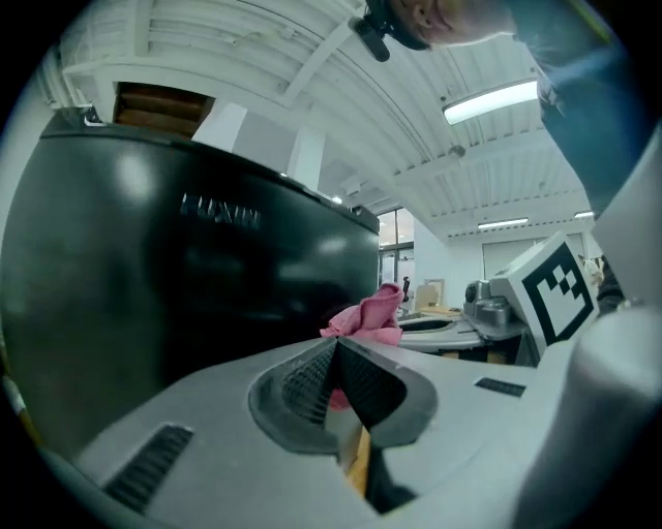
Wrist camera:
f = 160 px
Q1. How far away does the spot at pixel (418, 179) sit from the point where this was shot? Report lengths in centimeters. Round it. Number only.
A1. 210

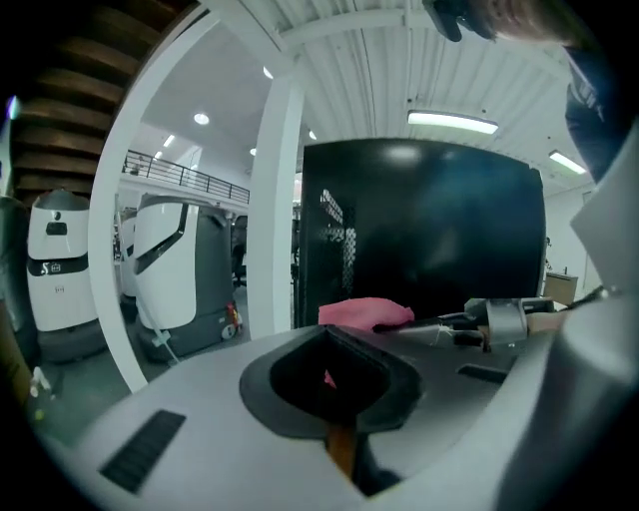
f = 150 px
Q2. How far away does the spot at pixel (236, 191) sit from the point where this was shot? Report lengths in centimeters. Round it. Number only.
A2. 648

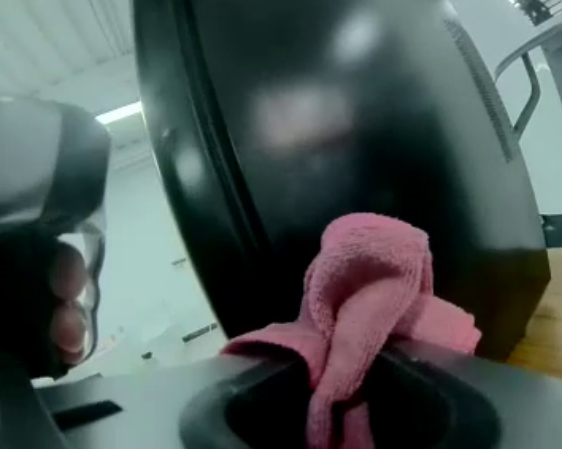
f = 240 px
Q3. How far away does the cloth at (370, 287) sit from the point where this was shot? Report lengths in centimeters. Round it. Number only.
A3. 9

